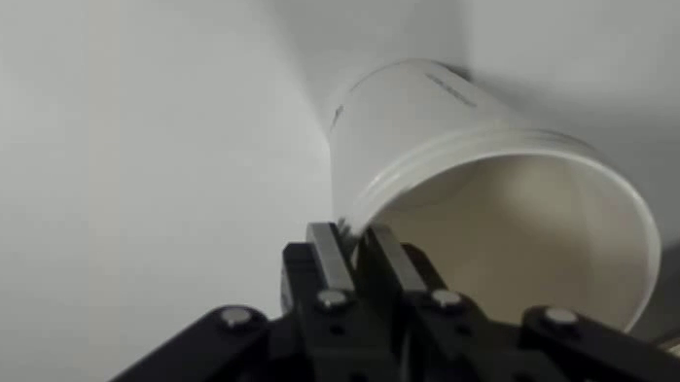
The depth at point [626, 165] is 28.3 centimeters.
Measured from the camera, the closer of point [89, 276] and the white cup at [413, 102] is the white cup at [413, 102].
In the real scene, point [477, 60] and the white cup at [413, 102] are separated by 5.4 centimeters, point to point.
Point [416, 280] has a depth from the camera of 14.0 centimeters.
